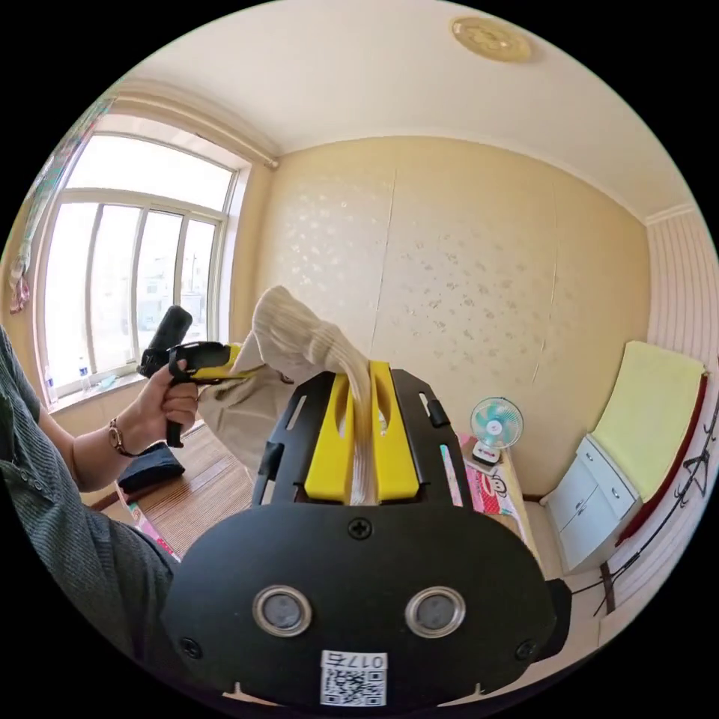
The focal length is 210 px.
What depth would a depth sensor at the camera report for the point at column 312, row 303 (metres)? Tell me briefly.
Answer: Around 1.76 m.
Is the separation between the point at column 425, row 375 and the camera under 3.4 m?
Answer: yep
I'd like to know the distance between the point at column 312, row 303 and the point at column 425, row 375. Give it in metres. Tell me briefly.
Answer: Approximately 1.12 m.
